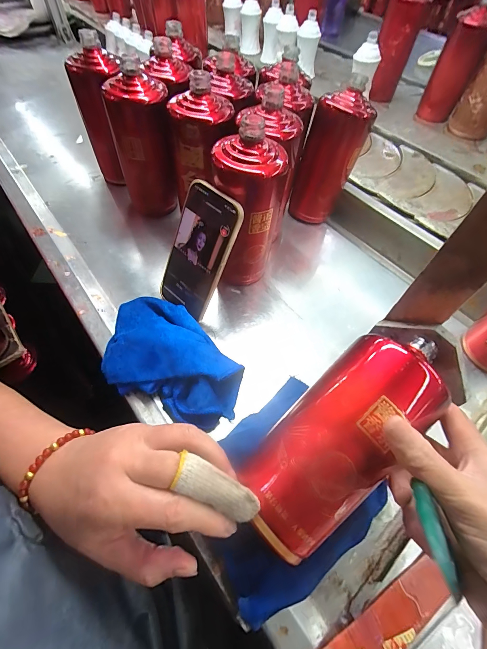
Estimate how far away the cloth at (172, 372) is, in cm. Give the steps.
Edge pixels: (107, 343), (240, 386)
Real span across the view ≈ 15.6 cm
Span in the image = √((240 - 107)² + (386 - 343)²) = 140 px
Focal length ≈ 300 px
Depth = focal length · real span / span in the image = 300 · 15.6 / 140 = 33.4 cm
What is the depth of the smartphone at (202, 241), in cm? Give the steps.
Edge pixels: (218, 190), (174, 304)
Real span across the view ≈ 14.5 cm
Span in the image = √((218 - 174)² + (304 - 190)²) = 122 px
Depth = focal length · real span / span in the image = 300 · 14.5 / 122 = 35.7 cm
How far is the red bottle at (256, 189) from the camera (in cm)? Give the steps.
Edge pixels: (245, 115), (260, 278)
Real span across the view ≈ 20.0 cm
Span in the image = √((260 - 245)² + (278 - 115)²) = 164 px
Depth = focal length · real span / span in the image = 300 · 20.0 / 164 = 36.6 cm
